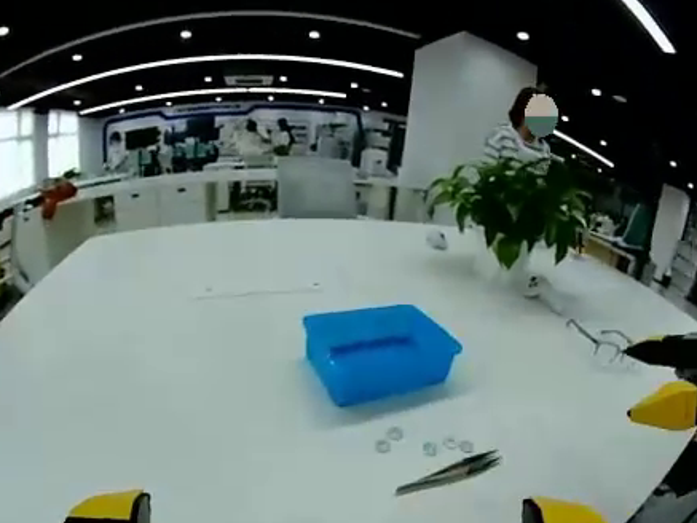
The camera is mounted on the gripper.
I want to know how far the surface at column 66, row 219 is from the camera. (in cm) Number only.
223.4
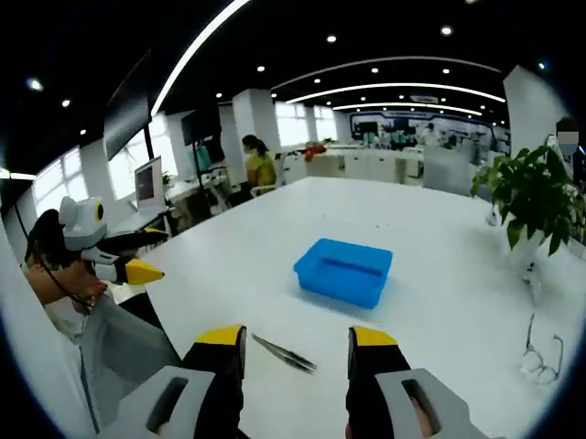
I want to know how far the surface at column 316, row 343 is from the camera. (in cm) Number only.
26.0
